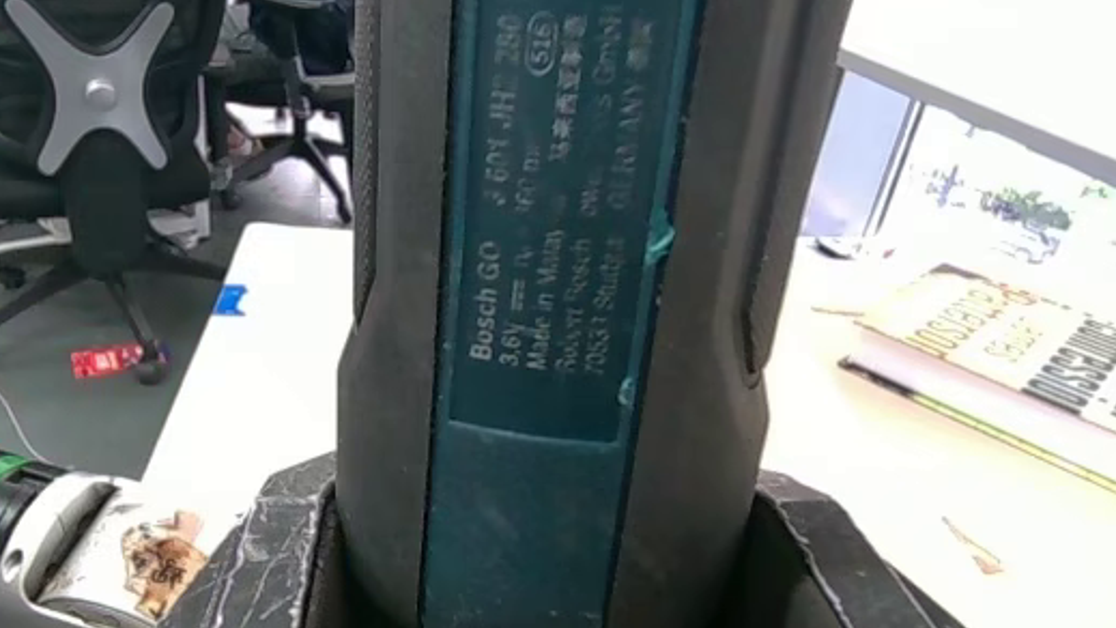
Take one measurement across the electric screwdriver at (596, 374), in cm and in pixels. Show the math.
True span ≈ 3.2 cm
Opposite edges: (343, 363), (761, 382)
Span in the image = √((761 - 343)² + (382 - 363)²) = 418 px
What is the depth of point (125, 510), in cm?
24.2
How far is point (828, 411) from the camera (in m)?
0.486
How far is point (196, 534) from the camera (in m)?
0.239
